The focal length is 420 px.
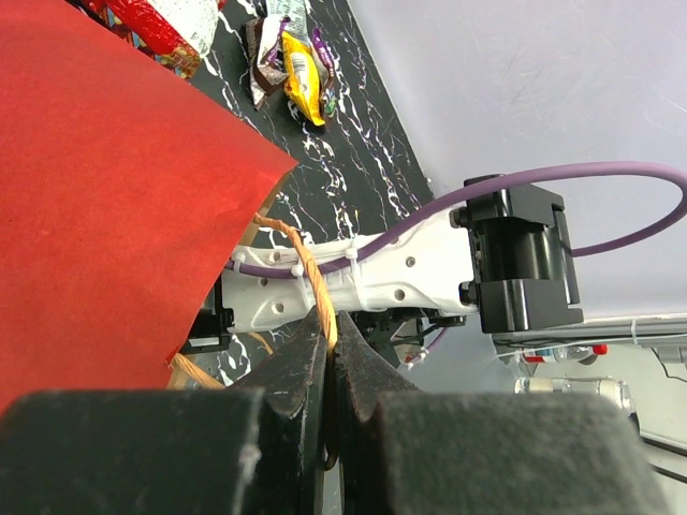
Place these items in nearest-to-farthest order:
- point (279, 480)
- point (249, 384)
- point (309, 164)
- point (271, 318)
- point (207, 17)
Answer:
point (279, 480)
point (249, 384)
point (271, 318)
point (207, 17)
point (309, 164)

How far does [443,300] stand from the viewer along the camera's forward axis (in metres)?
0.243

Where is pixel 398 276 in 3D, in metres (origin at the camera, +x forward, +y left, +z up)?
(0.256, -0.038, -0.010)

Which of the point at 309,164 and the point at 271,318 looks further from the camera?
the point at 309,164

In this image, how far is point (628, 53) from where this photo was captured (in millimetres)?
571

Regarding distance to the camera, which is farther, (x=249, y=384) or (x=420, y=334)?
(x=420, y=334)

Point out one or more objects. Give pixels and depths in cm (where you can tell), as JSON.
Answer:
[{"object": "paper bag", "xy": [98, 193]}, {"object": "small packets", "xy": [291, 64], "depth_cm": 55.3}]

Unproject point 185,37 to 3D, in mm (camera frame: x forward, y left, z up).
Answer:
(428, 155, 230)

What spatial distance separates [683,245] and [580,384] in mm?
327

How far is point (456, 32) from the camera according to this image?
684mm

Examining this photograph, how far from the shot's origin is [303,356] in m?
0.096

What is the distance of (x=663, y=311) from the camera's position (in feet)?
2.291

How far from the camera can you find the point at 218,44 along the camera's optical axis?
50.8cm

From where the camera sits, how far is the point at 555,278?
26.4cm

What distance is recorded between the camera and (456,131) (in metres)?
0.763

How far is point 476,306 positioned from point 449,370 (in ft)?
1.756

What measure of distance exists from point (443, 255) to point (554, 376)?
0.789 m

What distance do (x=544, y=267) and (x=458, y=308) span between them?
6.6 centimetres
